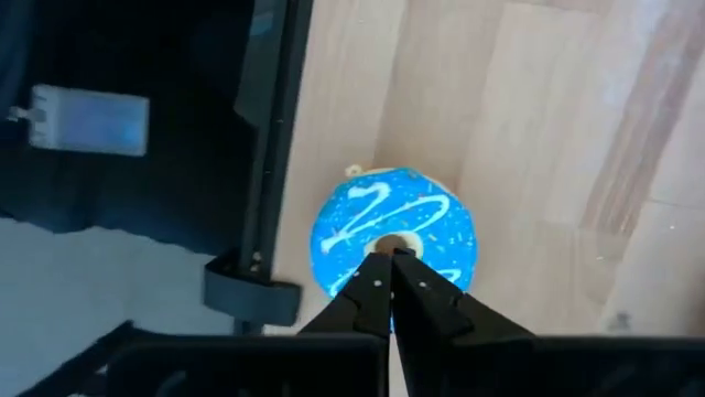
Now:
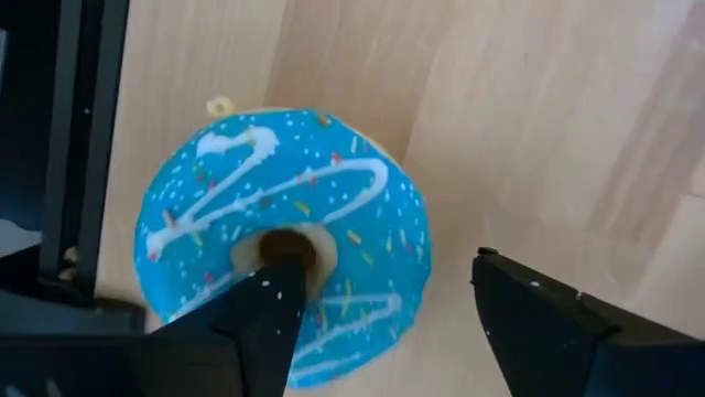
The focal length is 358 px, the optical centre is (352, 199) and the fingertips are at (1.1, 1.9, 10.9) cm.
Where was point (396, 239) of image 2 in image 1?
[456, 238]
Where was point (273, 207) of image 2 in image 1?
[388, 223]
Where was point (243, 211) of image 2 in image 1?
[373, 226]
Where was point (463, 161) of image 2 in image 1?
[494, 188]
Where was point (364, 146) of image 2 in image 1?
[435, 188]
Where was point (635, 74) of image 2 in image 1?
[598, 129]
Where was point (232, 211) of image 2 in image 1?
[367, 226]
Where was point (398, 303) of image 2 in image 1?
[459, 274]
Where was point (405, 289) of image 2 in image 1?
[463, 265]
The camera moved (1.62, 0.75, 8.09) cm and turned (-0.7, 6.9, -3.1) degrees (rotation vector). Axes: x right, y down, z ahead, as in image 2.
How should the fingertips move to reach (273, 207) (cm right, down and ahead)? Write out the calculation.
Match in image 1: (388, 223)
Lens distortion: small
Without the rotation = (388, 223) rotated by (0.7, -6.9, 3.1) degrees = (344, 219)
Shift in x = 344 - 273 = 71 px
Pixels from centre = 344 - 352 = -8 px
Depth = (focal length * move right - pixels from centre * move ahead) / shift = (358 * 1.62 - (-8) * 8.09) / 71 = (579.96 - (-64.72)) / 71 = 644.68 / 71 = 9.1 cm
Right of the camera = (x - centre x) * depth / focal length = (273 - 352) * 9.1 / 358 = -2.0 cm
Down from the camera = (y - centre y) * depth / focal length = (207 - 199) * 9.1 / 358 = 0.2 cm
Offset = (right, down, depth) - fingertips = (-2.0, 0.2, 9.1) - (1.1, 1.9, 10.9) = (-3.1, -1.7, -1.8) cm
Between the fingers? no
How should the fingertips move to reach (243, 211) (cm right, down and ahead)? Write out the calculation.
Match in image 1: (373, 226)
Lens distortion: small
Without the rotation = (373, 226) rotated by (0.7, -6.9, 3.1) degrees = (328, 222)
Shift in x = 328 - 243 = 85 px
Pixels from centre = 328 - 352 = -24 px
Depth = (focal length * move right - pixels from centre * move ahead) / shift = (358 * 1.62 - (-24) * 8.09) / 85 = (579.96 - (-194.16)) / 85 = 774.12 / 85 = 9.1 cm
Right of the camera = (x - centre x) * depth / focal length = (243 - 352) * 9.1 / 358 = -2.8 cm
Down from the camera = (y - centre y) * depth / focal length = (211 - 199) * 9.1 / 358 = 0.3 cm
Offset = (right, down, depth) - fingertips = (-2.8, 0.3, 9.1) - (1.1, 1.9, 10.9) = (-3.9, -1.6, -1.8) cm
Between the fingers? no
